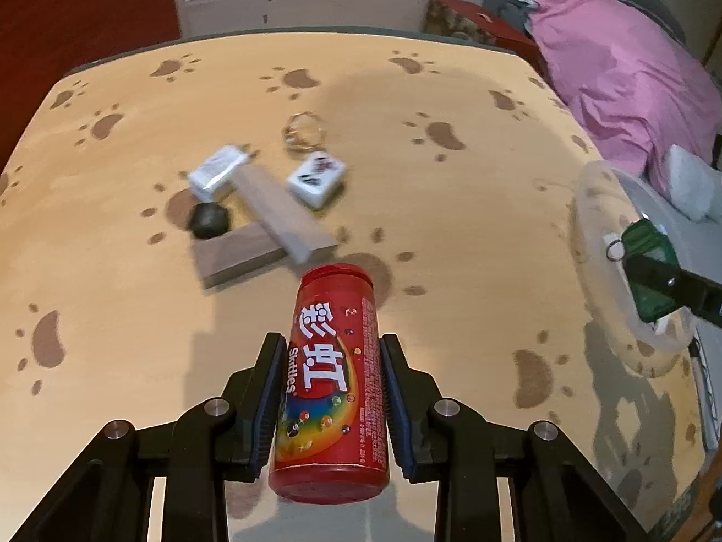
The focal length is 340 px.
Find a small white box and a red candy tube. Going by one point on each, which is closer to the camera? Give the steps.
Small white box: pixel (317, 175), depth ≈ 24.5 cm
Red candy tube: pixel (329, 444), depth ≈ 7.8 cm
Depths: 7.8 < 24.5
Closer to the camera: red candy tube
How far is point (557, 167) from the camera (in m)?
0.314
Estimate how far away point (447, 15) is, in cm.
117.3
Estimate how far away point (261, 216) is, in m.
0.226
